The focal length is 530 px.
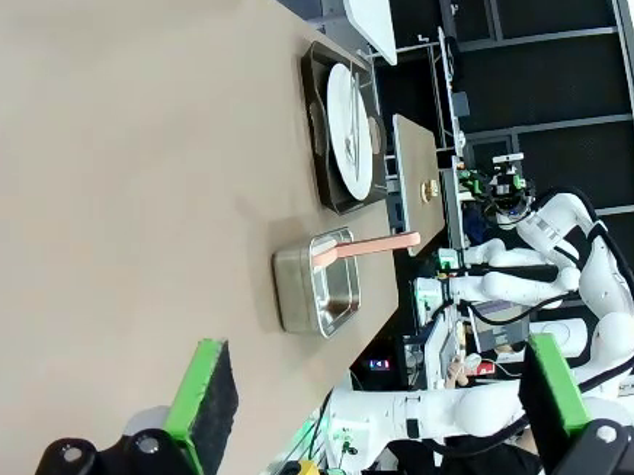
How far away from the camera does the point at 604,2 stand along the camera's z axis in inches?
154.13

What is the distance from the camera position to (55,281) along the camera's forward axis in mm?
330

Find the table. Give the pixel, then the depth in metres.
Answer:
(82, 137), 0.364 metres

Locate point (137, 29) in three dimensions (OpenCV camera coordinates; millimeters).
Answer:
(-164, -182, 430)

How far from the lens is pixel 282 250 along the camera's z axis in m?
0.645

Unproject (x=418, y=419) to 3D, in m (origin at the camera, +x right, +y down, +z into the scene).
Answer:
(0.210, 0.393, 1.076)

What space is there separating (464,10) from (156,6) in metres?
4.682

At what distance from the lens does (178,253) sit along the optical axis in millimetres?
471

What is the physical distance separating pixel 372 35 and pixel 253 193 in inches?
37.44

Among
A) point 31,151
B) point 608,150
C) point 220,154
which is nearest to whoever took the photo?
point 31,151

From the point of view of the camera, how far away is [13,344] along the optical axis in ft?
0.946

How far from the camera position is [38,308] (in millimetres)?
313

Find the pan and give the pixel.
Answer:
[314, 292]

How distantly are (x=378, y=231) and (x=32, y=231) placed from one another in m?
0.906

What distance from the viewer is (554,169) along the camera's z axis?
14.147 ft

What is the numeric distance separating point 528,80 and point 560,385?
479.0cm

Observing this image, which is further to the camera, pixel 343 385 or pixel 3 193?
pixel 343 385

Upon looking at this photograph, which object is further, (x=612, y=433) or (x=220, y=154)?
(x=220, y=154)

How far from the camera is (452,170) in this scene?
4222 mm
